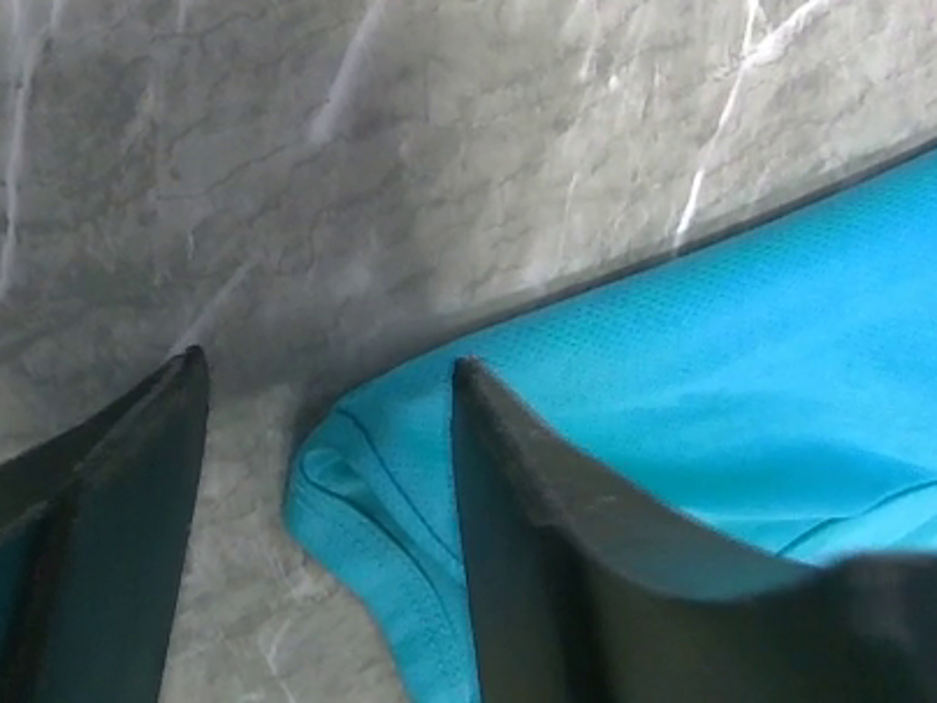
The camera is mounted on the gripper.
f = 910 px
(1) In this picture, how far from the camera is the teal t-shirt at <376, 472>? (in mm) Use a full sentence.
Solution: The distance between the lens and the teal t-shirt at <376, 472> is 167 millimeters.
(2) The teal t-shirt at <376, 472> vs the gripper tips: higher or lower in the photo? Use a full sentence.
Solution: In the photo, the teal t-shirt at <376, 472> appears lower than the gripper tips.
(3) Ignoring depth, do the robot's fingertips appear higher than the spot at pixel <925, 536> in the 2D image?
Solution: Yes.
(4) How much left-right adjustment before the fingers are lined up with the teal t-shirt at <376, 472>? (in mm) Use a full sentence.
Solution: Centering the tool tip on the teal t-shirt at <376, 472> calls for a sideways translation of 9 millimeters right.
